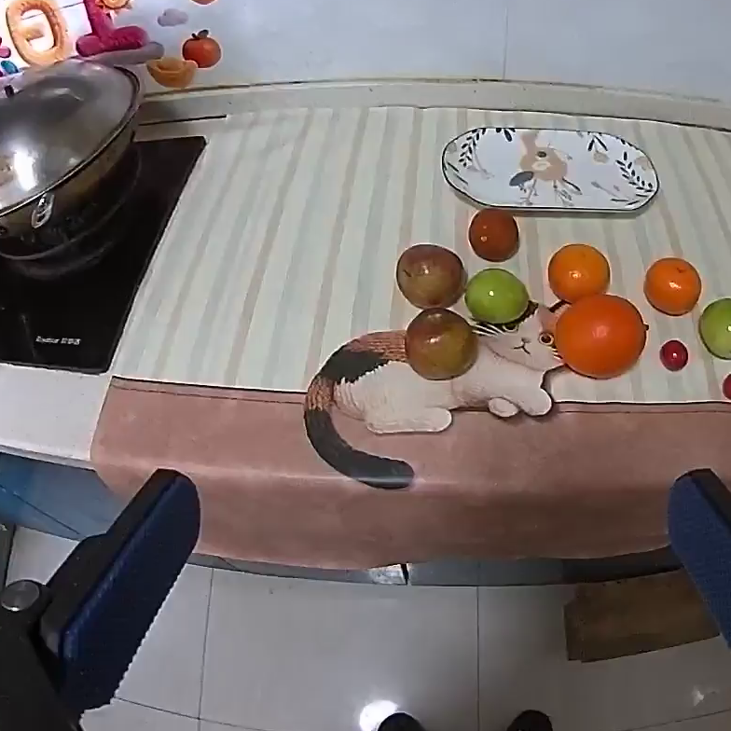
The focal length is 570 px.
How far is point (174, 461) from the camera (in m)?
0.486
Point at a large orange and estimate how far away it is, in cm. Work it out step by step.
Position in the image: (600, 331)
Edge pixels: (561, 356), (640, 316)
Apparent size = sqrt((640 - 561)^2 + (356 - 316)^2) = 89 px
Actual size: about 8.4 cm
Distance from the camera = focal length * actual size / apparent size = 570 * 8.4 / 89 = 53.8 cm
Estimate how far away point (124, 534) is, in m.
0.088
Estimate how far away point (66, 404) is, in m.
0.517
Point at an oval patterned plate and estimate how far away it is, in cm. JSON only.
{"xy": [502, 167], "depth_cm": 71.8}
